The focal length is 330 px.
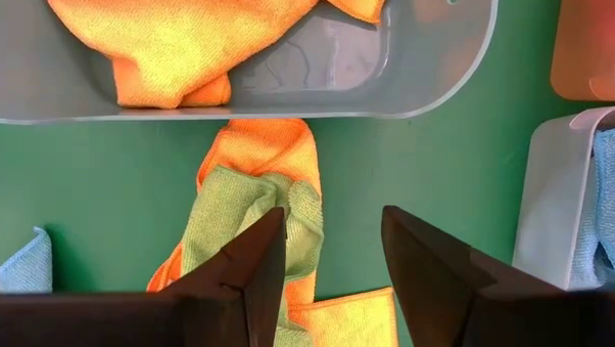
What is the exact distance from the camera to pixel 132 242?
11.40 inches

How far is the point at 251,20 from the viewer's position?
0.22m

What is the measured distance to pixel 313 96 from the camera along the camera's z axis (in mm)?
266

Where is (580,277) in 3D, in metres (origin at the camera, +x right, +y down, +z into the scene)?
(0.198, 0.075, 0.241)

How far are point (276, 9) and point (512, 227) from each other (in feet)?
0.86

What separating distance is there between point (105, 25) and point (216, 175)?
4.97 inches

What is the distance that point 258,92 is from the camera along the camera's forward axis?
26.7 centimetres

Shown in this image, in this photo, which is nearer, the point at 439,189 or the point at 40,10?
the point at 40,10

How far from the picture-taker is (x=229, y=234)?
0.24 m

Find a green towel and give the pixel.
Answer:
[245,223]

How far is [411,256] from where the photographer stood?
8.4 cm

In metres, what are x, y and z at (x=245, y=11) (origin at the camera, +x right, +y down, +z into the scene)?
(-0.042, -0.109, 0.221)

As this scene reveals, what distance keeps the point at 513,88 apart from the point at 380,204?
0.471 ft

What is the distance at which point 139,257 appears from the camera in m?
0.29

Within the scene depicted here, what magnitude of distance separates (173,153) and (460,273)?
263mm

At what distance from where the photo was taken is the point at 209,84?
0.24m

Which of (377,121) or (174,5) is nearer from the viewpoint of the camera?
(174,5)

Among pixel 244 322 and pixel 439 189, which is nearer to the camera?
pixel 244 322
